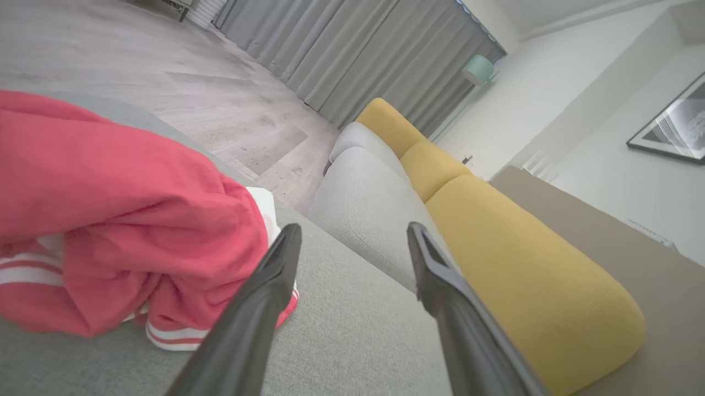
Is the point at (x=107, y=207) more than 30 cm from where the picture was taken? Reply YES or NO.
NO
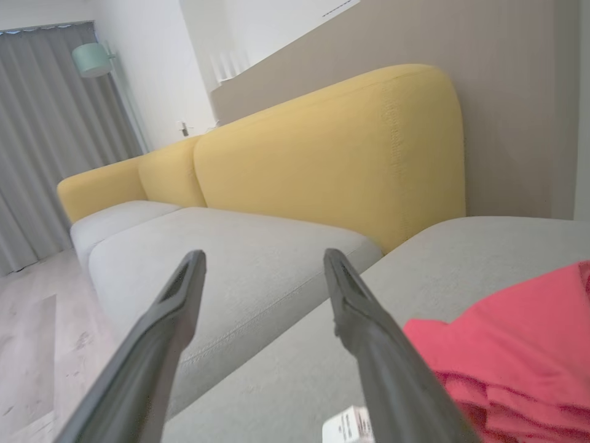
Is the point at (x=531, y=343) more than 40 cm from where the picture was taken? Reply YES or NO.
NO
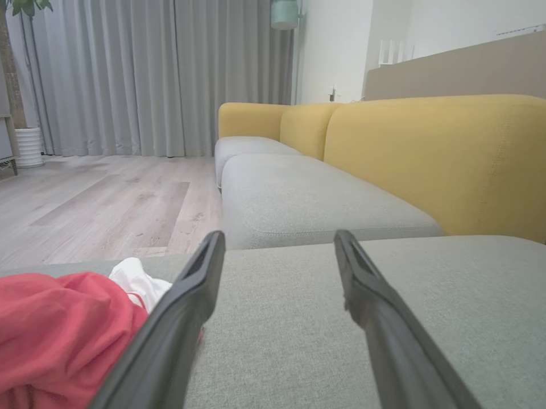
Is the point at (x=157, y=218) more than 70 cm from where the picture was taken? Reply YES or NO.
YES
